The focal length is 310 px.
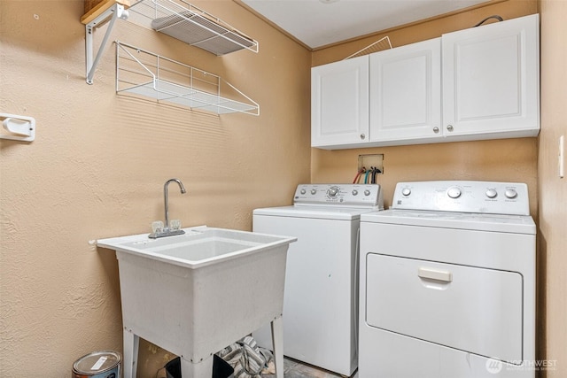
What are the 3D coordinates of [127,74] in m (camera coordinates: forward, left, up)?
(1.43, 0.72, 0.53)

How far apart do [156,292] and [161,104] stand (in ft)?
3.04

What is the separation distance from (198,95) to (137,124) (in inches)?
13.4

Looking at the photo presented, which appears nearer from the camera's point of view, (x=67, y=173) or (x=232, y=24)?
(x=67, y=173)

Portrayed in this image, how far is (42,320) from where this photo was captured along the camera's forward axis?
1.16 m

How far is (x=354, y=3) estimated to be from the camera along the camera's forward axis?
2.03 metres

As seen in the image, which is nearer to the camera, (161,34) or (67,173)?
(67,173)

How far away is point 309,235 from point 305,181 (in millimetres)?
920

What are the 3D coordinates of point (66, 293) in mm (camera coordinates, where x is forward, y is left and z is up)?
(1228, 859, -413)

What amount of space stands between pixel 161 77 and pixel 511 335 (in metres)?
2.01

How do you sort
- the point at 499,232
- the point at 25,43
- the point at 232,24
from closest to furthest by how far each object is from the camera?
the point at 25,43 → the point at 499,232 → the point at 232,24

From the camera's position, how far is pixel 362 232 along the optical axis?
1.71m

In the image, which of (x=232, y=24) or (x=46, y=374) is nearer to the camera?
(x=46, y=374)

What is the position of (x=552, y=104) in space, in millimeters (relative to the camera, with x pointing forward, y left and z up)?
(1180, -1021, 323)

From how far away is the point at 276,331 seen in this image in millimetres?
1432

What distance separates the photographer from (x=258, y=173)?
218 cm

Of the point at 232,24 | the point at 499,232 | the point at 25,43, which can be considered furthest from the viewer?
the point at 232,24

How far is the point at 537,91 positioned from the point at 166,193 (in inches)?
77.9

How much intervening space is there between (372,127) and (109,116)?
1.60m

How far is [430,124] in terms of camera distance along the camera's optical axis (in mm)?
1953

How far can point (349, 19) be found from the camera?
223 centimetres

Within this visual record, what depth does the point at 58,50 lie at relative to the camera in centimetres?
121

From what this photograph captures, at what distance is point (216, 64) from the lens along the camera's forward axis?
1868 mm
